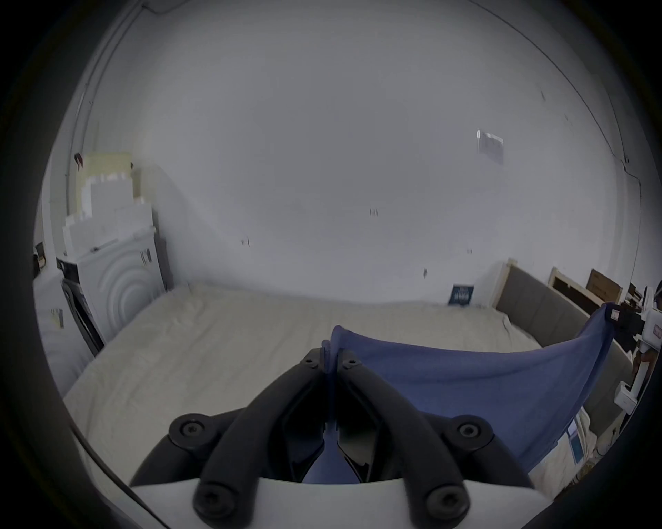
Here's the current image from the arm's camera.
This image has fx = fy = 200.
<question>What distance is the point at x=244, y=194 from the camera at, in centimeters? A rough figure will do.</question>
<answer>The point at x=244, y=194 is at a depth of 87 cm.</answer>
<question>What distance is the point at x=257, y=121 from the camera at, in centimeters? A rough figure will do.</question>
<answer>The point at x=257, y=121 is at a depth of 74 cm.</answer>
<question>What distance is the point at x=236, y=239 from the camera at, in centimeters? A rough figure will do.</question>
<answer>The point at x=236, y=239 is at a depth of 96 cm.</answer>
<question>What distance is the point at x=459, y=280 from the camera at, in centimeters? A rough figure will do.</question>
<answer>The point at x=459, y=280 is at a depth of 101 cm.</answer>
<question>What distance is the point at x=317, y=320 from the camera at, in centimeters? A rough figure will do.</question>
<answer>The point at x=317, y=320 is at a depth of 83 cm.</answer>
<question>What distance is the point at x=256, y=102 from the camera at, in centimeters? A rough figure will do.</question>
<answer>The point at x=256, y=102 is at a depth of 69 cm.</answer>
